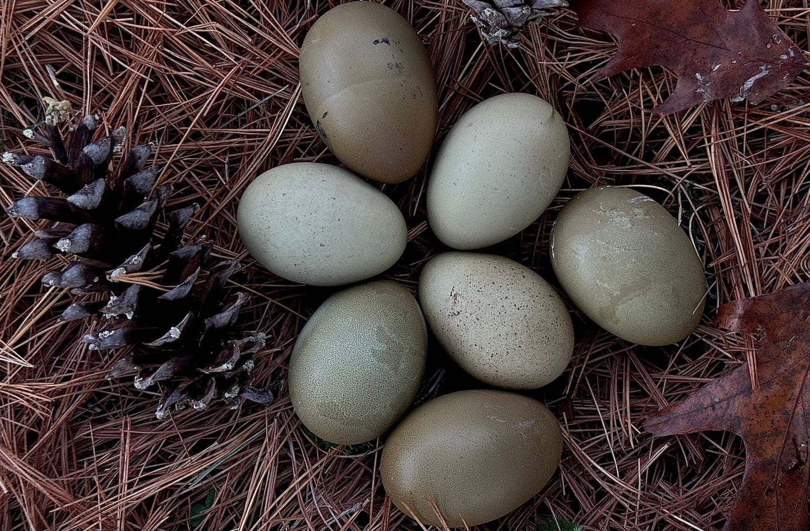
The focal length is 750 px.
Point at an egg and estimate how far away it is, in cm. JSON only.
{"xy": [319, 225], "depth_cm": 22.4}
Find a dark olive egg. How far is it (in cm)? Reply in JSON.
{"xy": [629, 266], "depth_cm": 22.6}
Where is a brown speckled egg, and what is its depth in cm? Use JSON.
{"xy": [359, 361], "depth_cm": 22.2}
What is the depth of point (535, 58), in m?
0.24
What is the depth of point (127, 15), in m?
0.24
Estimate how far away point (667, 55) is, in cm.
22.8
